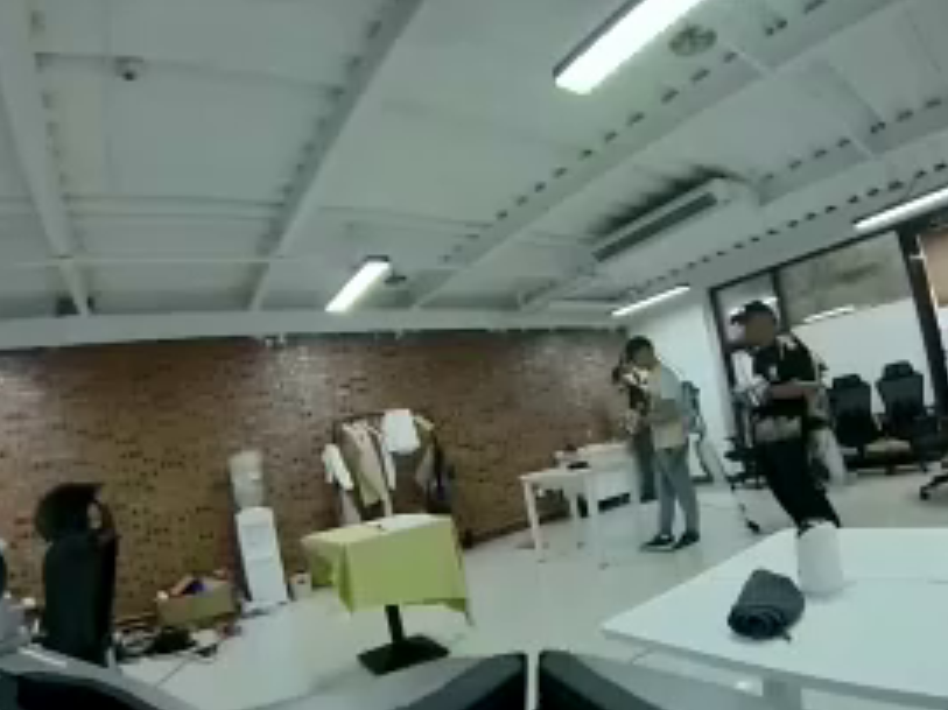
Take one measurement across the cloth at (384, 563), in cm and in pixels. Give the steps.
Actual size: about 41.1 cm
Opposite edges: (384, 519), (384, 606)
Size in pixels = 606 - 519 = 87 px
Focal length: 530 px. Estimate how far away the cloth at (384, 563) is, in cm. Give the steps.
Distance from the camera = focal length * actual size / size in pixels = 530 * 41.1 / 87 = 250.4 cm
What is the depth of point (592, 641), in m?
2.549
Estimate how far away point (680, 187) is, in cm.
418.2
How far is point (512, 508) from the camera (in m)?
5.779
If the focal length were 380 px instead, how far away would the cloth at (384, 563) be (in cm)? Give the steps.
Distance from the camera = focal length * actual size / size in pixels = 380 * 41.1 / 87 = 179.5 cm
